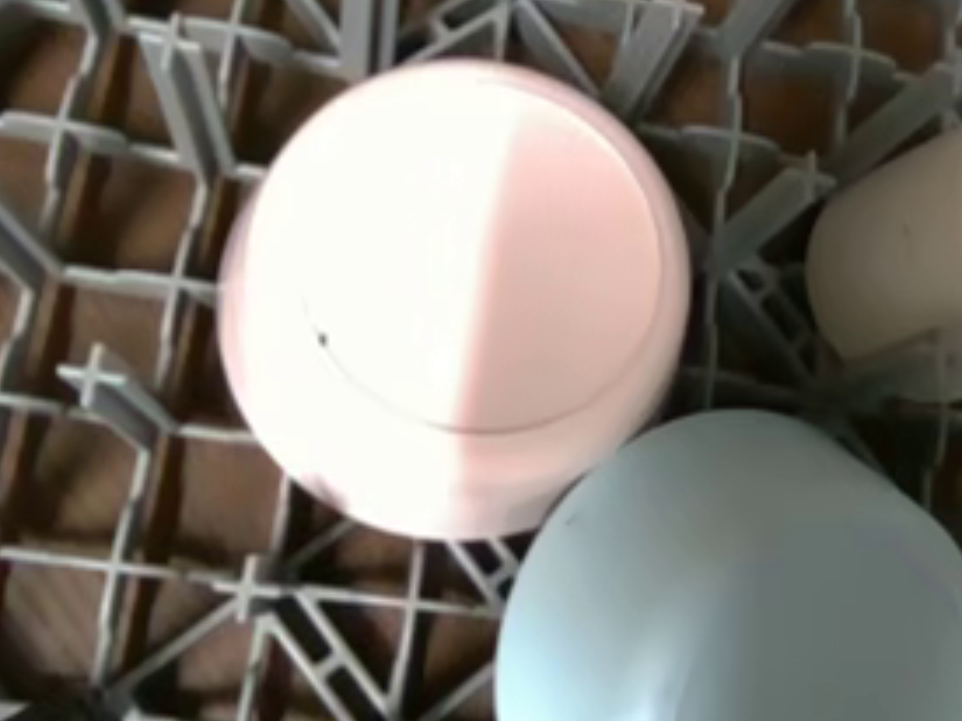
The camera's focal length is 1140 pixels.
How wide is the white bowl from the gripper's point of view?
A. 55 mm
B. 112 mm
B
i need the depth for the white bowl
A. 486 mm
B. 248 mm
B
